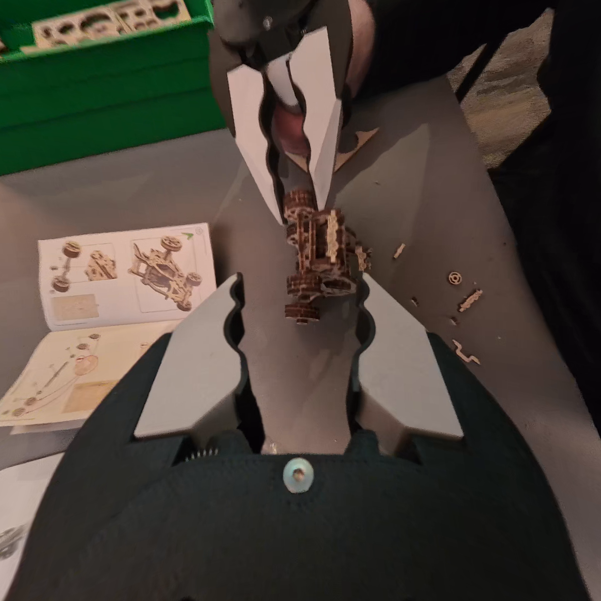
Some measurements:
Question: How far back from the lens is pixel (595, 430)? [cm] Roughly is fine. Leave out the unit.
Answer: 24

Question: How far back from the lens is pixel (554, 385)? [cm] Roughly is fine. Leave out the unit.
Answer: 24

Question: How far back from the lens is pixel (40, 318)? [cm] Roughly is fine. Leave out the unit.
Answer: 25

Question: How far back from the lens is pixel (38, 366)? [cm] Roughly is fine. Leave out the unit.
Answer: 22

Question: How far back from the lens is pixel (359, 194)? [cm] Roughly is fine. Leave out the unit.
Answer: 27

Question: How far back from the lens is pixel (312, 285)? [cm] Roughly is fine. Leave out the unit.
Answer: 15

